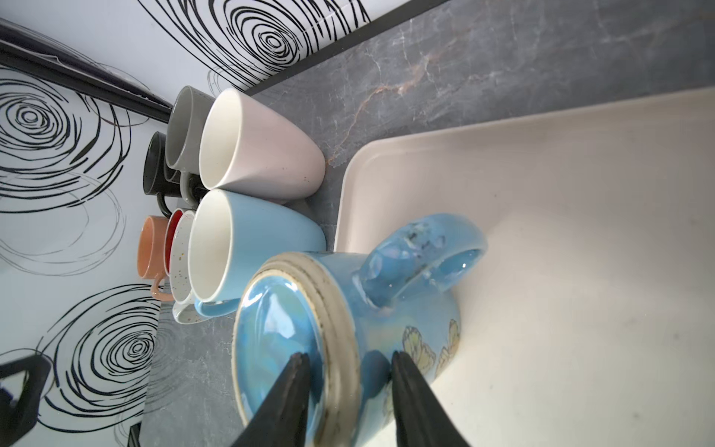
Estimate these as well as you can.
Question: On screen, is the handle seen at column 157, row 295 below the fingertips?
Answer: No.

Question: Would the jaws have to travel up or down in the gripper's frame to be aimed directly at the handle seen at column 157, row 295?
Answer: Move the gripper down.

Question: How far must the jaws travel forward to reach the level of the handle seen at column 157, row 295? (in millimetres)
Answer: Still 208 millimetres.

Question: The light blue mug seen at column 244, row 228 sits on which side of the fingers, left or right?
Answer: I'm going with left.

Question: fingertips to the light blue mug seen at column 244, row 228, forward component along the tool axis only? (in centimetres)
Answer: 9.6 centimetres from the fingertips.

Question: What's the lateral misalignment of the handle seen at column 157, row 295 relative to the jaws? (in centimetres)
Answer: It comes to 26.4 centimetres to the left.

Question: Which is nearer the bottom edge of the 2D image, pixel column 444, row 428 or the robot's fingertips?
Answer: Pixel column 444, row 428 is closer to the bottom edge than the robot's fingertips.

